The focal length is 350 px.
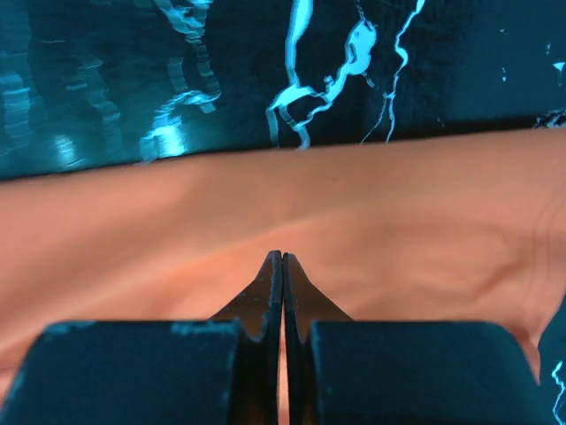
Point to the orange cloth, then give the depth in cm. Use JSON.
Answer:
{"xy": [371, 230], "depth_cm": 18.1}

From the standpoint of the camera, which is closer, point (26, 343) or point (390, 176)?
point (390, 176)

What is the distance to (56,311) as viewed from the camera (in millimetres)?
190

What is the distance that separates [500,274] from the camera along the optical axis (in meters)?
0.186

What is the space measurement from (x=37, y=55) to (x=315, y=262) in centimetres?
16.2

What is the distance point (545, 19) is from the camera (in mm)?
139

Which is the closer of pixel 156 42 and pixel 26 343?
pixel 156 42

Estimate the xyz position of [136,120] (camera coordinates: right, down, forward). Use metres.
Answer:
(-0.071, -0.045, 0.162)

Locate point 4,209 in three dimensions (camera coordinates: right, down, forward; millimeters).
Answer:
(-145, -4, 176)

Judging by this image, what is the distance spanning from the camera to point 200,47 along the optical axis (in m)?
0.148

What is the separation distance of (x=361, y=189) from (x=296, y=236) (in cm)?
4.1

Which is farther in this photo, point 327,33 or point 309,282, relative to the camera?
point 327,33

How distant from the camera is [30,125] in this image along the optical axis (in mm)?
165

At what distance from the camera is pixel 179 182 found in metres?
0.171

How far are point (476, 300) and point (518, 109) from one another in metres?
0.102

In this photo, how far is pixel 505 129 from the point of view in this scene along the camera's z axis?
15.8cm

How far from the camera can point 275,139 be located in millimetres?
164

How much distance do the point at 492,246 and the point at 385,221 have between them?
0.060 metres
